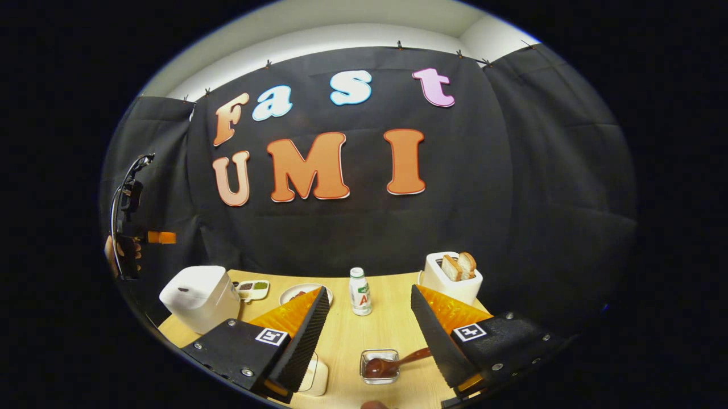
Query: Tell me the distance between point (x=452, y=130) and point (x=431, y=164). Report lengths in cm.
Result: 21.3 cm
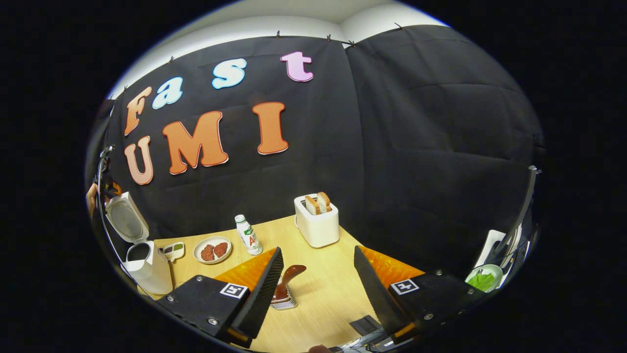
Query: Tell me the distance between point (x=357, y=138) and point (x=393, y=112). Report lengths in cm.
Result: 32.1 cm
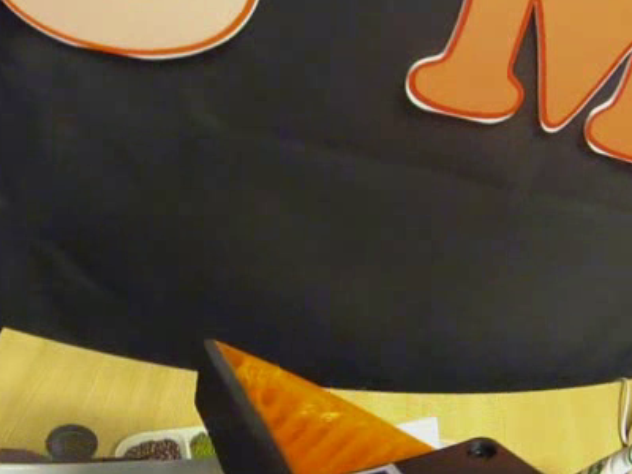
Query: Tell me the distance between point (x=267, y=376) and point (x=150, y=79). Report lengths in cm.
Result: 40.0 cm
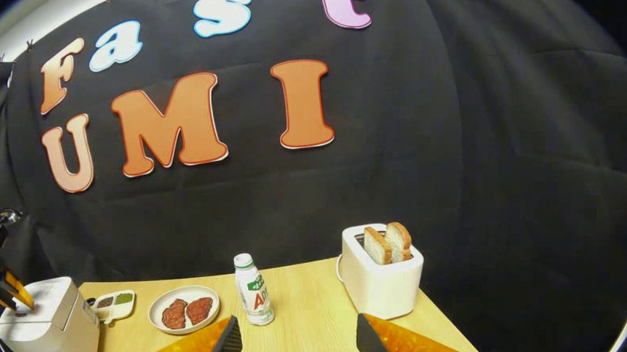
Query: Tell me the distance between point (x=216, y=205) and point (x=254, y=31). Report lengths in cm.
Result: 63.9 cm
